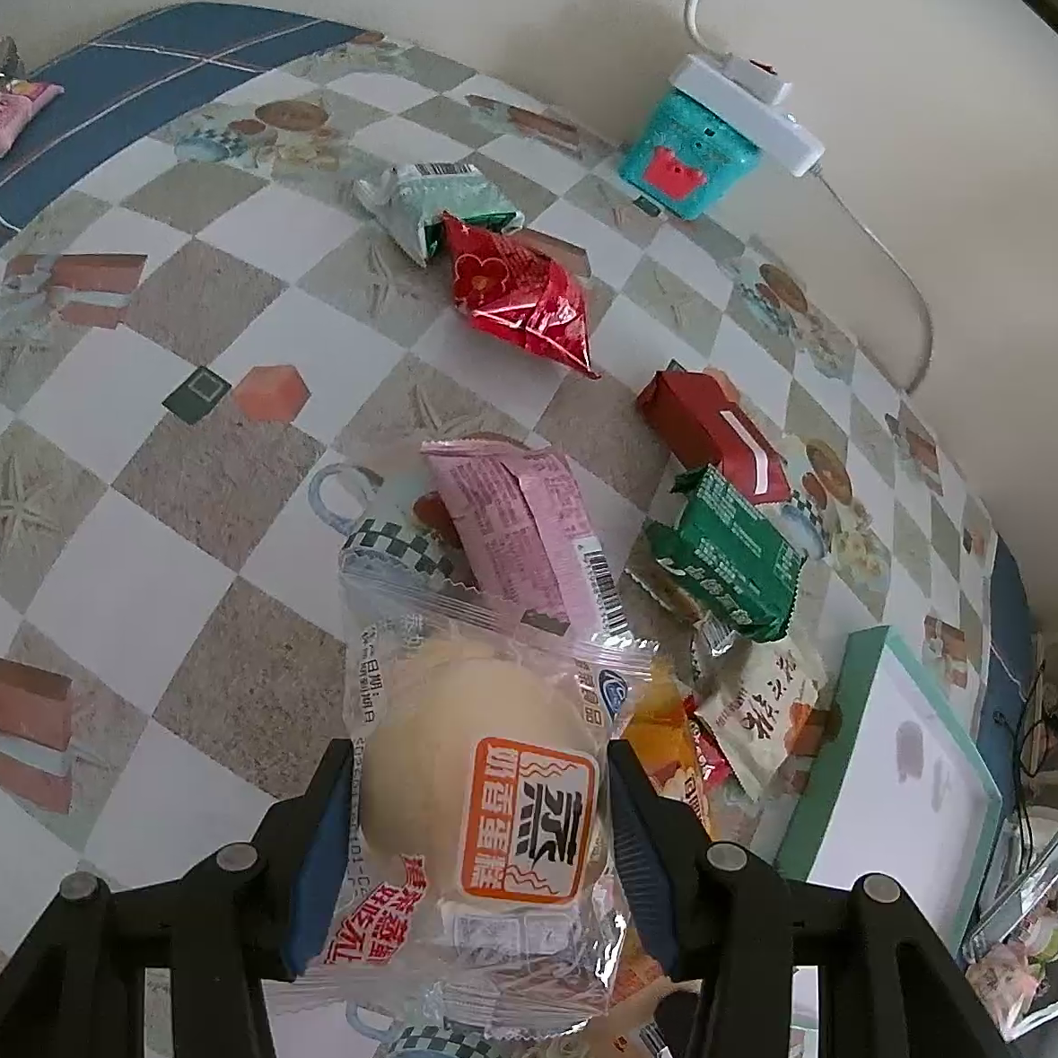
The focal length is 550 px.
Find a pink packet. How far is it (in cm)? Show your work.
Pixel: (514, 502)
Opposite edges: (468, 560), (586, 513)
Span in pixels = √((586 − 468)² + (560 − 513)²) = 127 px
Actual span ≈ 4.6 cm
Depth = focal length × actual span ÷ span in pixels = 550 × 4.6 ÷ 127 = 19.9 cm
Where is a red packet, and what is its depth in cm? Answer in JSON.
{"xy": [510, 288], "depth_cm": 20.5}
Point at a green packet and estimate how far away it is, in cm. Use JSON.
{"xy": [724, 551], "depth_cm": 19.9}
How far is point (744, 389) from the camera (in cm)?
29.1
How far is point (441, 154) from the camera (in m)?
0.259
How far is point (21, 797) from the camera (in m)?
0.143
